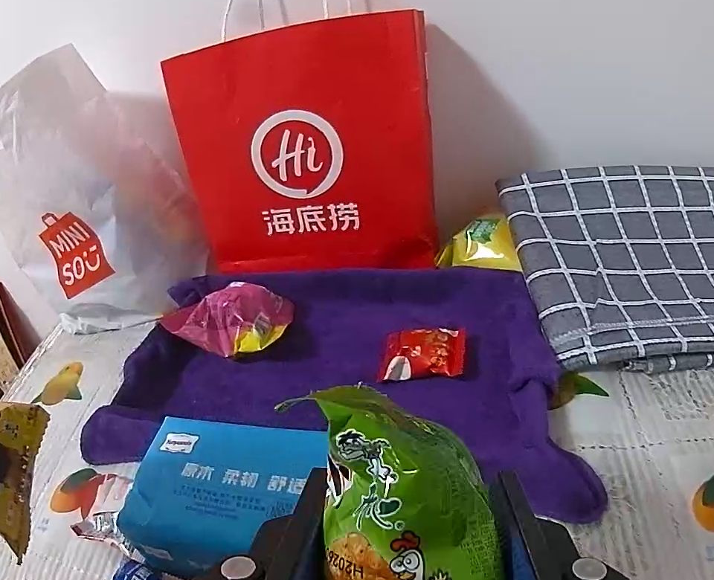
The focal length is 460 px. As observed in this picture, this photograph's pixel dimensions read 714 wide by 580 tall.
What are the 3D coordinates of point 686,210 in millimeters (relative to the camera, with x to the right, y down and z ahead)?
(340, -99, 389)

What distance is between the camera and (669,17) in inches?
13.38

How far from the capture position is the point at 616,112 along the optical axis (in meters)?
0.416

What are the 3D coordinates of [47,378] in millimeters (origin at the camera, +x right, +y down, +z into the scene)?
(-363, 84, 437)

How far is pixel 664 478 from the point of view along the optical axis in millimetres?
231

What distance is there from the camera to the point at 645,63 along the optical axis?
37.7cm

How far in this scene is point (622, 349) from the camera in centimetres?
30.1

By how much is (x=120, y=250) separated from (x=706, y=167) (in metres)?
0.658

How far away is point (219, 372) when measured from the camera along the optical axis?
39.2 centimetres

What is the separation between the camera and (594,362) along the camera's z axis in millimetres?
303

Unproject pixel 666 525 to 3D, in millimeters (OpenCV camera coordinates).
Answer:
(187, 138, 204)

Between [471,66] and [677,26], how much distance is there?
0.238 meters

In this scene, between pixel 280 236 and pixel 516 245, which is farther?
pixel 280 236

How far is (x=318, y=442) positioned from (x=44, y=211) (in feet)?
1.286

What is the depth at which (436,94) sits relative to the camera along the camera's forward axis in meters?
0.446

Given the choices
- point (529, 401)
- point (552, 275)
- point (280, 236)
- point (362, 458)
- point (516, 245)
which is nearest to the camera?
point (362, 458)

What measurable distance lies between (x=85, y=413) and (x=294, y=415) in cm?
22.5

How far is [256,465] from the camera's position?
0.757 ft

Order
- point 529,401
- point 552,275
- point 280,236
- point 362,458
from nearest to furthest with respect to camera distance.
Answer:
point 362,458 → point 529,401 → point 552,275 → point 280,236

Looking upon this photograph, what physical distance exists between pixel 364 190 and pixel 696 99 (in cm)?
39.1

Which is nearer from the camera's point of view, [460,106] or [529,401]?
[529,401]

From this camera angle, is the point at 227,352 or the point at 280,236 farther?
the point at 280,236

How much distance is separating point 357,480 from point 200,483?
0.589 feet
